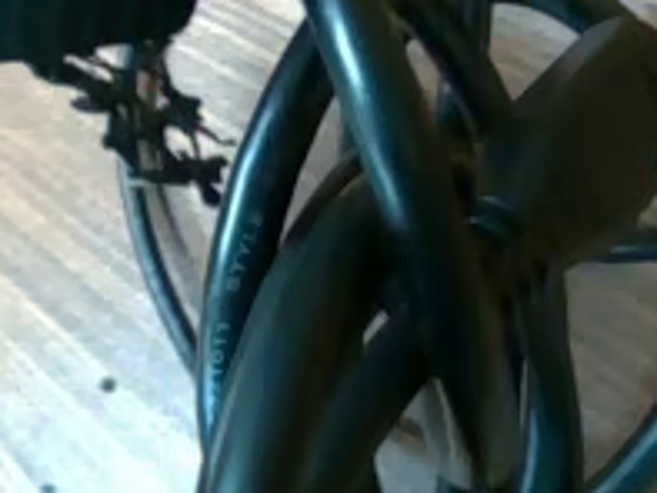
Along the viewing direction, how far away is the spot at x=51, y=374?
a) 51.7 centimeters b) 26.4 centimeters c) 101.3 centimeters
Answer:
b
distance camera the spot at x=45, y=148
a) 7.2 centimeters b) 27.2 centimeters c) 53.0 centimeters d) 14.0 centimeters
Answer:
b
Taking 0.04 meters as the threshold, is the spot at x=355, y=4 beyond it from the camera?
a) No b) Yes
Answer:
b
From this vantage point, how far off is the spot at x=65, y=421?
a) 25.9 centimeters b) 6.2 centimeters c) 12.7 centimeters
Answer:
a
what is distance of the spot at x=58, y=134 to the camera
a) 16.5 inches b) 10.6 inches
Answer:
b
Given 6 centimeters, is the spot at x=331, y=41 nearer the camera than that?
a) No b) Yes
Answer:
a
